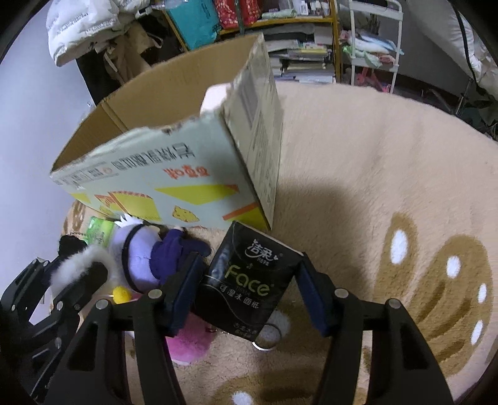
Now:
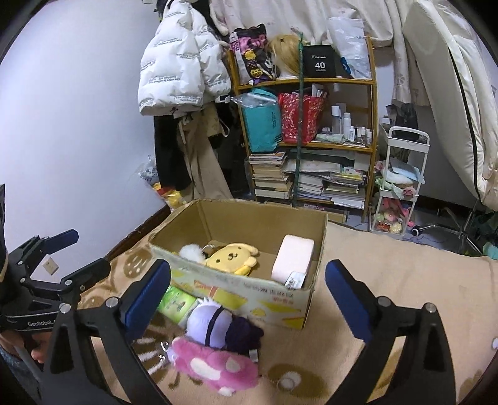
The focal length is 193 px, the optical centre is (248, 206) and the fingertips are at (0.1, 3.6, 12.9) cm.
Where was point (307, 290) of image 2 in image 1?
[204, 118]
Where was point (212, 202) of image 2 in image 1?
[117, 92]
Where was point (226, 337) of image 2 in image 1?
[150, 266]
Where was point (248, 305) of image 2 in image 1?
[159, 205]
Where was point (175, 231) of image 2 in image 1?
[80, 148]
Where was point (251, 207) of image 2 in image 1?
[161, 70]
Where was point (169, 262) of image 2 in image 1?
[67, 187]
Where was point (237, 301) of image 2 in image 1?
[147, 204]
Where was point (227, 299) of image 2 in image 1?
[139, 207]
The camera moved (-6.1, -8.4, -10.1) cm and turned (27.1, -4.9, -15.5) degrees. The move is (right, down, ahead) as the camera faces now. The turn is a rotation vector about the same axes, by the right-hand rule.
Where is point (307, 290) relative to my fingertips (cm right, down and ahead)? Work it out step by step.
Same point in image 1: (204, 118)
Lens distortion: too large to triangulate
Estimated depth ≈ 16.9 cm
Right of the camera ≈ 5.8 cm
Down from the camera ≈ 8.2 cm
Offset = (right, down, depth) − fingertips = (5.8, 8.2, 16.9) − (0.1, 3.6, 12.9) = (5.7, 4.6, 4.0) cm
Between the fingers? no
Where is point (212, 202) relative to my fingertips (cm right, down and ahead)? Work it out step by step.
Same point in image 1: (117, 92)
Lens distortion: too large to triangulate
Estimated depth ≈ 35.9 cm
Right of the camera ≈ -6.8 cm
Down from the camera ≈ -0.9 cm
Offset = (right, down, depth) − fingertips = (-6.8, -0.9, 35.9) − (0.1, 3.6, 12.9) = (-6.9, -4.5, 23.0) cm
Between the fingers? no
